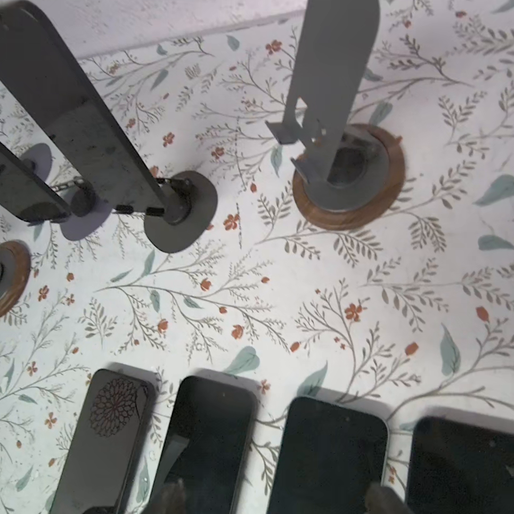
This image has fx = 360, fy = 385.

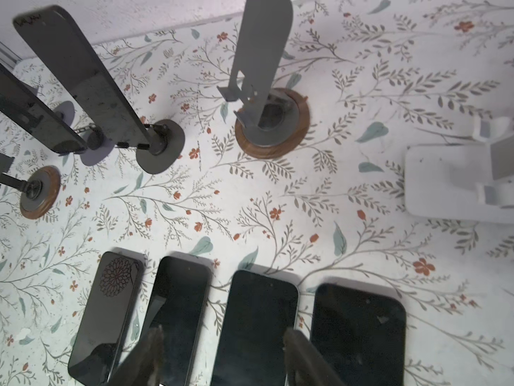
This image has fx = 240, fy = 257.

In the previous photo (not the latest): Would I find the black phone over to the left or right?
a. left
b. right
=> a.
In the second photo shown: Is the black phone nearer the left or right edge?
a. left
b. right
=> a.
